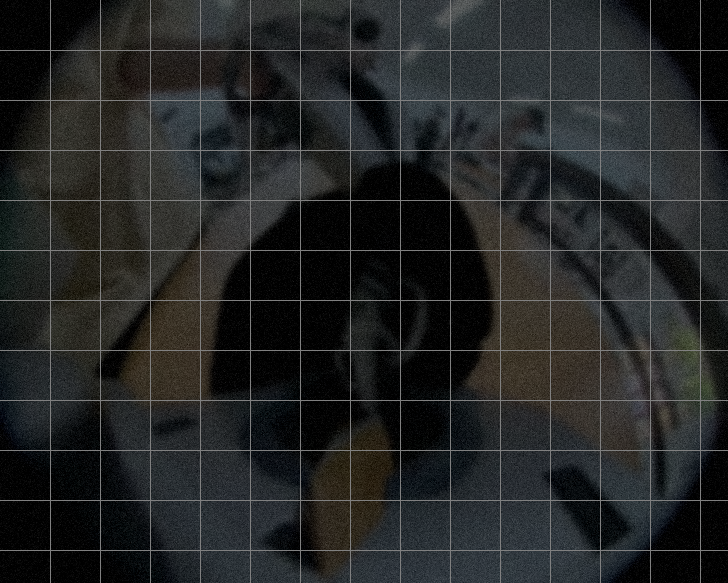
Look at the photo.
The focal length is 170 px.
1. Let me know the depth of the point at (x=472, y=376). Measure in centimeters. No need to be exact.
13
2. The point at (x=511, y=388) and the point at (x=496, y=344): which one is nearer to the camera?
point at (x=511, y=388)
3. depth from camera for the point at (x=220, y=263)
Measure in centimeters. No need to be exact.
19
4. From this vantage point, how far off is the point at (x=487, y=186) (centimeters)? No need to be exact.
96
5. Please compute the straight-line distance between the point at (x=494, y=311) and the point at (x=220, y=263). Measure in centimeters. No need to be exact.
36
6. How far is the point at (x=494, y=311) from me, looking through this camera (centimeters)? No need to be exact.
18
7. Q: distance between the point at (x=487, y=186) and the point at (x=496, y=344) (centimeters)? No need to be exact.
133
